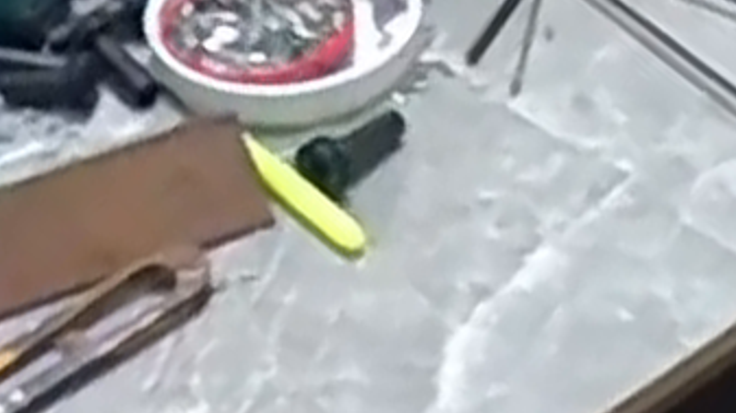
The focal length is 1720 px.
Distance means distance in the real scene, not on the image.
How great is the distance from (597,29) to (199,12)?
0.440ft

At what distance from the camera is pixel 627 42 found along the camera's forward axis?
1.862 feet

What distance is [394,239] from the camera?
19.78 inches

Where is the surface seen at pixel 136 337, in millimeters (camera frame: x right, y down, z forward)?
(-64, 36, 471)

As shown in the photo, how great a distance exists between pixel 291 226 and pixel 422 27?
0.331ft

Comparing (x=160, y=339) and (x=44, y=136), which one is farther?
(x=44, y=136)

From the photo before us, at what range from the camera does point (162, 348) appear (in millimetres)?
476

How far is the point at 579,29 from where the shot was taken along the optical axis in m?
0.578

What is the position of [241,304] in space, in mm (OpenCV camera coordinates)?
(-36, 28, 489)

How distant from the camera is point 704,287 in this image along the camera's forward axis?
0.483 meters

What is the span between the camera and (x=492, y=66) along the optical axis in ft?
1.859

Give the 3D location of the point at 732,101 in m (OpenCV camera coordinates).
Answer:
(0.114, -0.033, 0.541)

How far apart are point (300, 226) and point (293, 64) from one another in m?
0.067

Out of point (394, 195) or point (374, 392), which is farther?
point (394, 195)

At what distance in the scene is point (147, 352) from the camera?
476mm

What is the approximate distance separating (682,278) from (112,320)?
0.527 feet

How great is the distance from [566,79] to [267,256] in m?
0.123

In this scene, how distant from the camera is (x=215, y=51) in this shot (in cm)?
56.8

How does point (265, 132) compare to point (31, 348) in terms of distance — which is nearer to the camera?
point (31, 348)

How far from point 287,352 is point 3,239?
0.089 m

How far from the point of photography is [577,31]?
578mm
